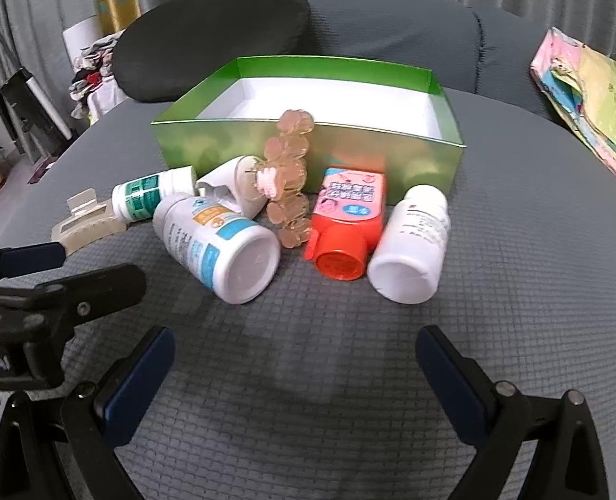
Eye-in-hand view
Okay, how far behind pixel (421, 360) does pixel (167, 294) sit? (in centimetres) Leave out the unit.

9

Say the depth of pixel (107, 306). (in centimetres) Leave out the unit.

9

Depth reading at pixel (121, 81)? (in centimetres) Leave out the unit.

39

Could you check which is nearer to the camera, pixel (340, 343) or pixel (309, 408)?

pixel (309, 408)

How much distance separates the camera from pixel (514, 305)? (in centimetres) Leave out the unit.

18

